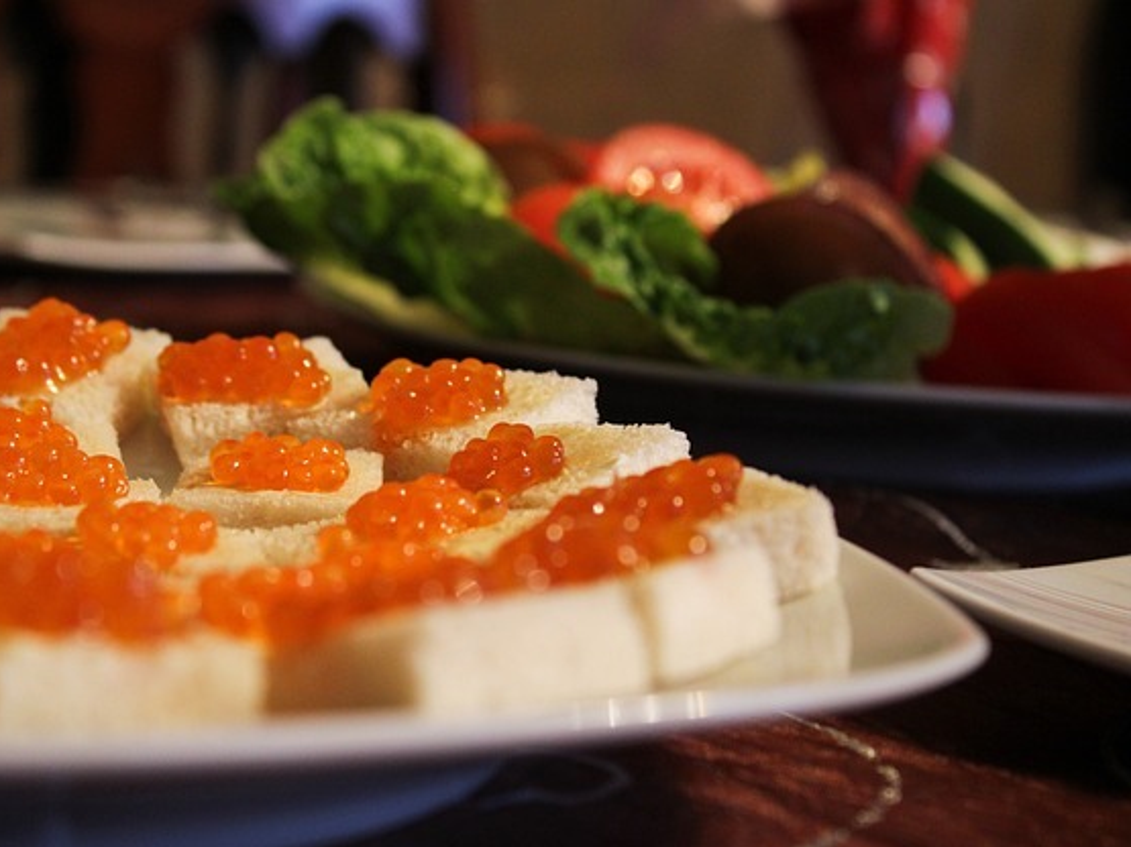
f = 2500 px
**Question:** depth of the cucumber slice located at (x=987, y=216)
**Answer:** 0.758 m

**Question:** Say the depth of the red tomato slice located at (x=681, y=172).
**Answer:** 0.770 m

**Question:** Check: point (x=822, y=585) nearer than 0.2 m to camera?
**Answer:** No

**Question:** Estimate how far from the lens point (x=390, y=528) is.
**Answer:** 0.432 m

**Question:** Which is closer to the camera if you compare point (x=724, y=497) and point (x=716, y=320)?
**Answer:** Point (x=724, y=497)

**Question:** So how far is the cucumber slice located at (x=987, y=216) from point (x=390, y=528)?
**Answer:** 0.376 m

